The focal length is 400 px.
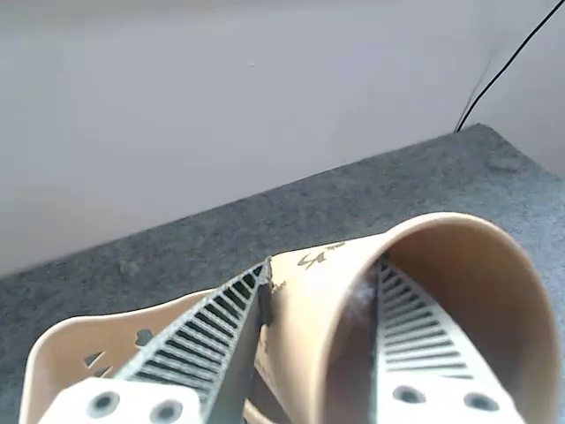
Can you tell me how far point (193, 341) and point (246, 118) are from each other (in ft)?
1.06

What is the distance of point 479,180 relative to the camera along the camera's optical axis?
524mm

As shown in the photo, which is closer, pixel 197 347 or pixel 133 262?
pixel 197 347

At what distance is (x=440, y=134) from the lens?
595 millimetres

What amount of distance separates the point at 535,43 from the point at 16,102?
24.49 inches

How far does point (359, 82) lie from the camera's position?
440mm

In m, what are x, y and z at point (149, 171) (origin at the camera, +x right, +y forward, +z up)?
(-0.125, 0.377, 0.037)

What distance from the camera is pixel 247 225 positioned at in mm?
433

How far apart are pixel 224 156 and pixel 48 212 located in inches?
6.60

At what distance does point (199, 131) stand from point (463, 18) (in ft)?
1.08

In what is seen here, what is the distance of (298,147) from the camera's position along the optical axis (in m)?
0.46

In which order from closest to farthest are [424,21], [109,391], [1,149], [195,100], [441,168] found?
[109,391]
[1,149]
[195,100]
[424,21]
[441,168]

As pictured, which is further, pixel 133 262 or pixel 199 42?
pixel 133 262

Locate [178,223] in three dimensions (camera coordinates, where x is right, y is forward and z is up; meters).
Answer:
(-0.112, 0.429, -0.013)

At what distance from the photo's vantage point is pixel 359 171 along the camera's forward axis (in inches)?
20.43

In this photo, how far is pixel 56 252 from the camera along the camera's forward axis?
0.38 m

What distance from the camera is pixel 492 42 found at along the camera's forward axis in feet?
1.69

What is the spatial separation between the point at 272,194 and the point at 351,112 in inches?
5.26

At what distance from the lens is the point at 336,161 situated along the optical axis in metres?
0.51

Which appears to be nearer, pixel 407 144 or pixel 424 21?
pixel 424 21

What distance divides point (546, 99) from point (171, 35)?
25.43 inches

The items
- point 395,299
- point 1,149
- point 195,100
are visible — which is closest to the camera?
point 395,299

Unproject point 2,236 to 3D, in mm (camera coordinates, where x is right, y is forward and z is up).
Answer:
(-240, 342, -21)
